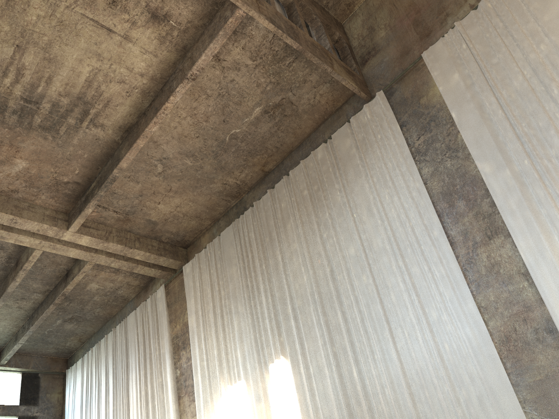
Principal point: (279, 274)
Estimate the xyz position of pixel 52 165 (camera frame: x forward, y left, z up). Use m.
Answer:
(11.05, 5.22, 2.51)

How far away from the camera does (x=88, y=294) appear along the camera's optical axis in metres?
16.2

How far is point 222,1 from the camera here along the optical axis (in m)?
8.52

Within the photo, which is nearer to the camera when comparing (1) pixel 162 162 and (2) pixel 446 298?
(2) pixel 446 298

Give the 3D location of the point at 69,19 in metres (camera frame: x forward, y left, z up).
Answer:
(8.31, 3.65, 4.42)

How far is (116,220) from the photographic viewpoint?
13131mm

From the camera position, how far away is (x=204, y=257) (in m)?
13.7

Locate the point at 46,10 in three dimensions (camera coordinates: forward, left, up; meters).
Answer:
(8.12, 3.94, 4.47)

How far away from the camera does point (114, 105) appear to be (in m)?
9.96

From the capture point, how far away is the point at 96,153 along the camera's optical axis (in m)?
11.0

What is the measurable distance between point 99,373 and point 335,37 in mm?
13333

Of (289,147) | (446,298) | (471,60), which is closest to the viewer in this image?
(446,298)

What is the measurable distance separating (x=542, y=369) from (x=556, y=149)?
10.6ft

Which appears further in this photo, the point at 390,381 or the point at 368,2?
the point at 368,2

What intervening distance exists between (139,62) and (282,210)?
444 cm

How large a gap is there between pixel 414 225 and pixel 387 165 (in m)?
1.52

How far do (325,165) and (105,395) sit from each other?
1113cm

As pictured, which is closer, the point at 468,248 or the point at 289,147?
the point at 468,248

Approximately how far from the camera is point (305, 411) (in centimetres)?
960

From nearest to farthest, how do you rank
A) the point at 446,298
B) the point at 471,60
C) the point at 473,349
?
the point at 473,349
the point at 446,298
the point at 471,60

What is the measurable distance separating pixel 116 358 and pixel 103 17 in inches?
442

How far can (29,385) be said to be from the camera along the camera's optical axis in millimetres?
19002

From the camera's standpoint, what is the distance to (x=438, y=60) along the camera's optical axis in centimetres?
910
